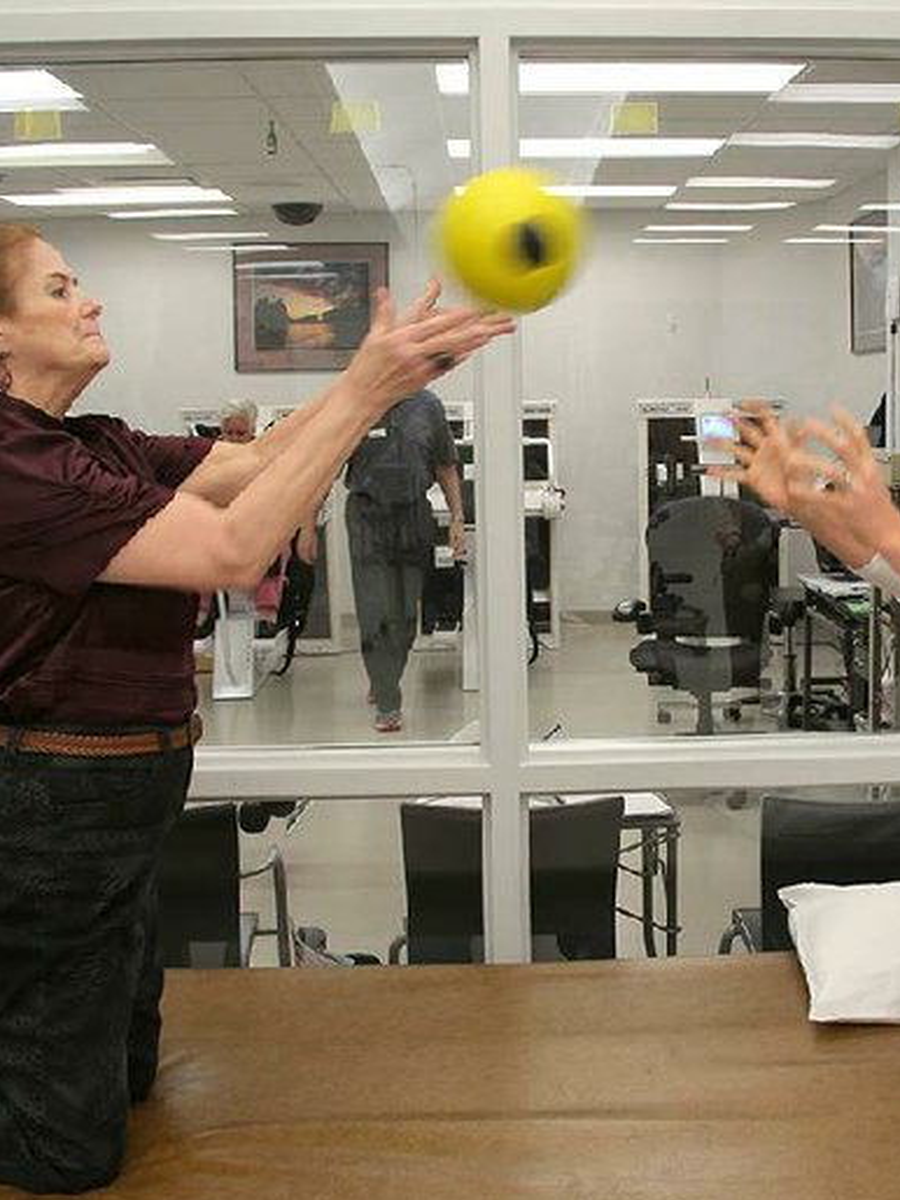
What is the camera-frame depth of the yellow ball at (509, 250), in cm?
187.0
